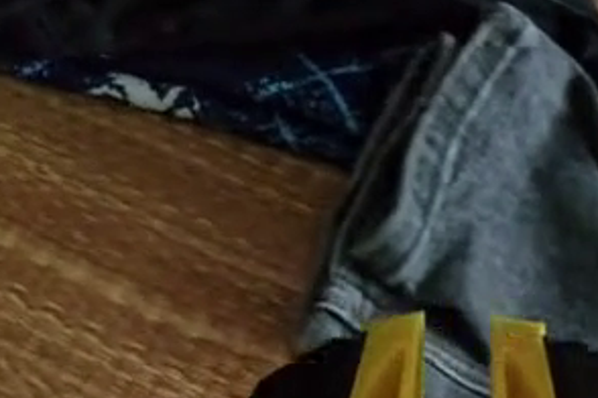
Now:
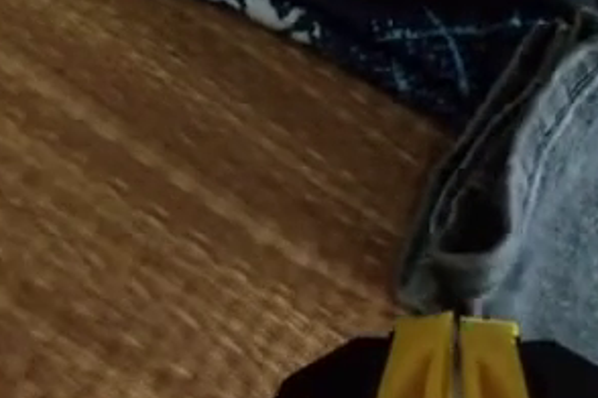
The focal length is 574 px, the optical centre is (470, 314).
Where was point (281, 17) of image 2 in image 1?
[162, 98]
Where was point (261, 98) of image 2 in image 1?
[150, 181]
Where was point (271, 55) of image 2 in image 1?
[160, 137]
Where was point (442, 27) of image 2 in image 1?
[319, 72]
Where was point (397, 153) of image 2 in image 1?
[292, 205]
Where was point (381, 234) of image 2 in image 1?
[277, 291]
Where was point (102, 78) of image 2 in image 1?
[1, 192]
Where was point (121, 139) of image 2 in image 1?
[19, 246]
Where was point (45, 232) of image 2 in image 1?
out of view
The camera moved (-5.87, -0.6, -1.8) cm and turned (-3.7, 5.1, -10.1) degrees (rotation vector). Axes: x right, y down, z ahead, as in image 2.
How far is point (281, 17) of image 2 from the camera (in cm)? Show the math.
Same point in image 1: (162, 98)
Lens distortion: too large to triangulate
Depth by eye: about 23.8 cm
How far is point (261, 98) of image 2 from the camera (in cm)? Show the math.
Same point in image 1: (150, 181)
Lens distortion: too large to triangulate
Depth by eye: about 23.1 cm
